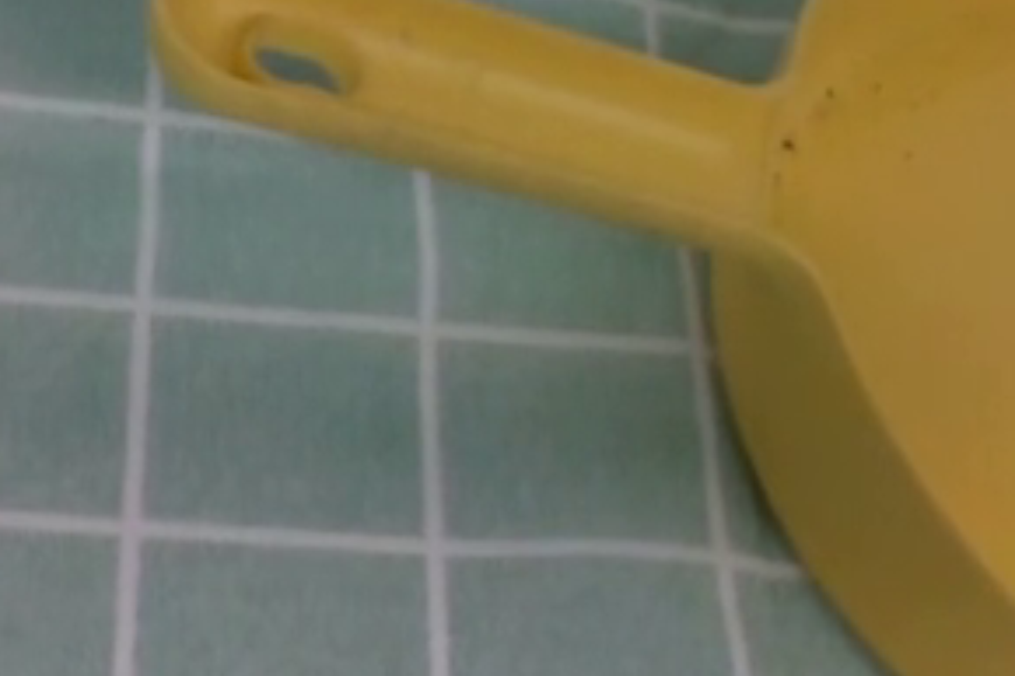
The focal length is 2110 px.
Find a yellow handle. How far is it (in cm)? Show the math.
Pixel: (313, 47)
Endpoints: (438, 171), (486, 10)
Apparent size = sqrt((486 - 438)**2 + (171 - 10)**2) = 168 px
True size ~ 2.8 cm
Distance = focal length * true size / apparent size = 2110 * 2.8 / 168 = 35.2 cm
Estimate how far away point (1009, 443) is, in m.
0.391
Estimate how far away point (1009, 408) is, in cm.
39.5
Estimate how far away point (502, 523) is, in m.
0.360
